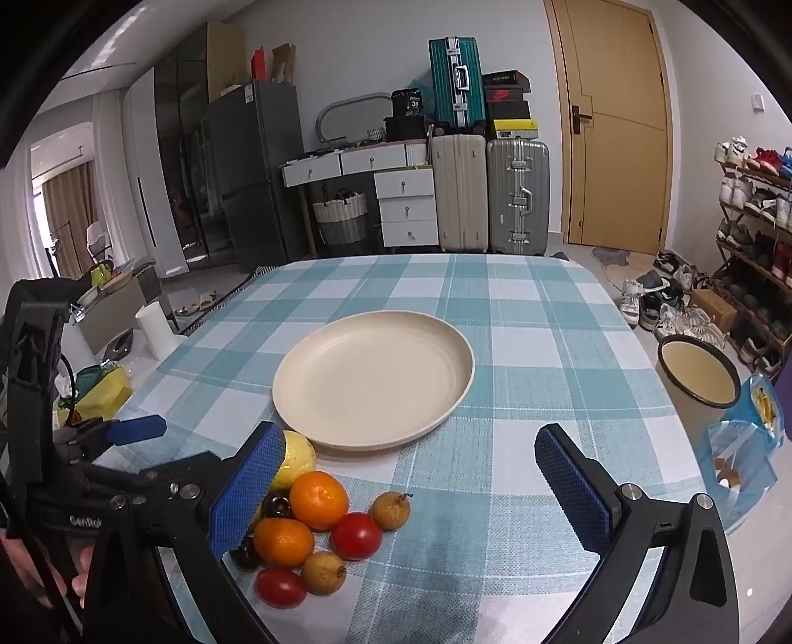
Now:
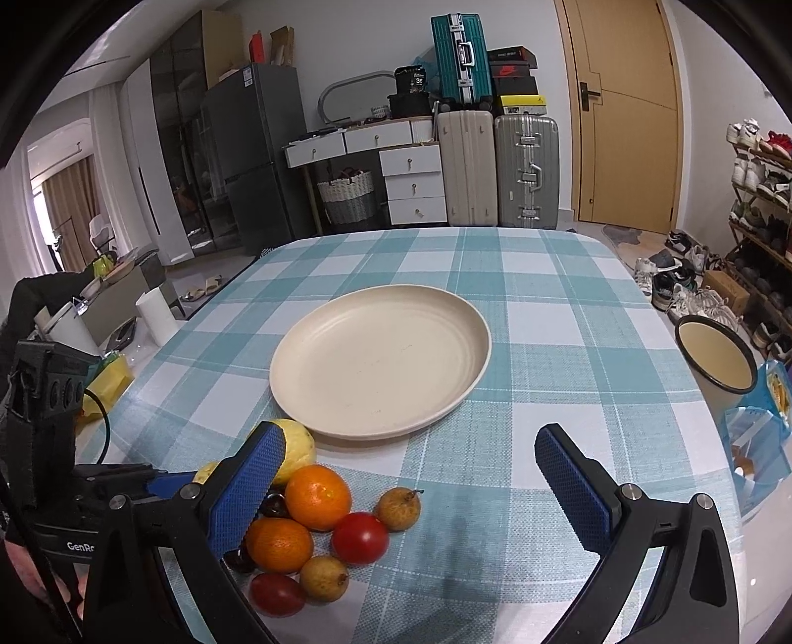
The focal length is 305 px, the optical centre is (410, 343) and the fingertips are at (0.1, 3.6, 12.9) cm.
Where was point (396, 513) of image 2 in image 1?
[389, 513]
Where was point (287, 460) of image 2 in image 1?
[290, 465]
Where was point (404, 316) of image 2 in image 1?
[396, 340]
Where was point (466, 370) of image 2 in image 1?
[451, 390]
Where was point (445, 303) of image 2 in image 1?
[434, 329]
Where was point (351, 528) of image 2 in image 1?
[348, 526]
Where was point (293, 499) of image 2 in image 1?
[297, 500]
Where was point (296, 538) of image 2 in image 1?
[299, 535]
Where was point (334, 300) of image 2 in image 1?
[332, 324]
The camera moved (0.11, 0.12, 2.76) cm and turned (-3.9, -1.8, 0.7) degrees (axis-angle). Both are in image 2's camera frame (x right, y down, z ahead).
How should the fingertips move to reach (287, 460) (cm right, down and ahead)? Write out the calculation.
In image 1: (290, 465)
Lens distortion: large, but it has little effect on this depth
Without the rotation = (290, 465) rotated by (3.9, 1.8, -0.7) degrees = (305, 442)
Disparity in x = 305 − 287 = 18 px
Pixels from centre = 305 − 410 = -105 px
Depth = (focal length × move right − pixels from centre × move ahead) ÷ disparity = (305 × 0.11 − (-105) × 2.76) ÷ 18 = (33.55 − (-289.8)) ÷ 18 = 323.35 ÷ 18 = 18.0 cm
Right of the camera ≈ -8.2 cm
Down from the camera ≈ 7.8 cm
From the fingertips = (right, down, depth) − fingertips = (-8.2, 7.8, 18.0) − (0.1, 3.6, 12.9) = (-8.3, 4.2, 5.1) cm
Would the fingertips close on that exact spot? no
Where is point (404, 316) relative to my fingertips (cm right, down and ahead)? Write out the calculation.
In image 1: (396, 340)
Lens distortion: small
Without the rotation = (396, 340) rotated by (3.9, 1.8, -0.7) degrees = (405, 319)
Disparity in y = 319 − 316 = 3 px, too small to triangulate
Depth by eye ≈ 32.5 cm
Right of the camera = (x − centre x) × depth ÷ focal length = (404 − 410) × 32.5 ÷ 305 = -0.6 cm
Down from the camera = (y − centre y) × depth ÷ focal length = (316 − 343) × 32.5 ÷ 305 = -2.9 cm
From the fingertips = (right, down, depth) − fingertips = (-0.6, -2.9, 32.5) − (0.1, 3.6, 12.9) = (-0.7, -6.5, 19.6) cm
Would the fingertips close on that exact spot? no
